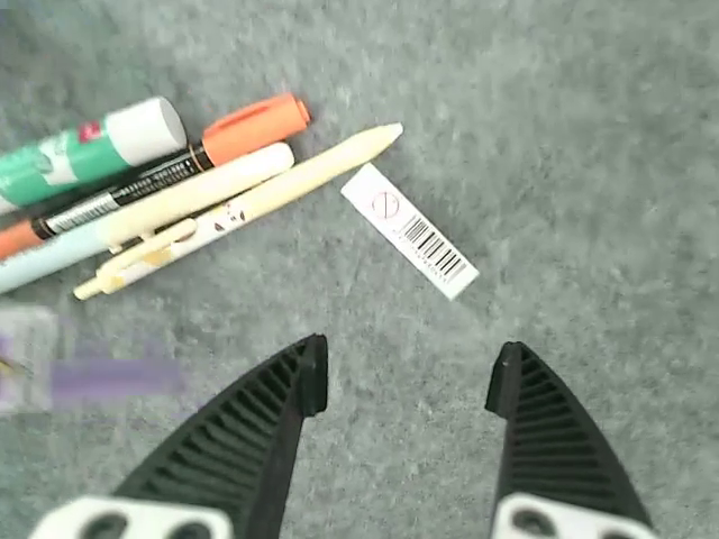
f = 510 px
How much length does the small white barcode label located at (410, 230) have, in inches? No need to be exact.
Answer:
about 2 in
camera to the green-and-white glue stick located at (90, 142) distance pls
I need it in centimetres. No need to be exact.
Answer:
about 18 cm
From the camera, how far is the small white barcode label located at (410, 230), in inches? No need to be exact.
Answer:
about 7 in
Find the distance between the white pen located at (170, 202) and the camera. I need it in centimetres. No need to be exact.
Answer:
about 19 cm
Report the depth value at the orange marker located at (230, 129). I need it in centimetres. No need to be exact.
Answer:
about 19 cm
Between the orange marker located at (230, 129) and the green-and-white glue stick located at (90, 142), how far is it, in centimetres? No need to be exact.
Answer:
about 5 cm
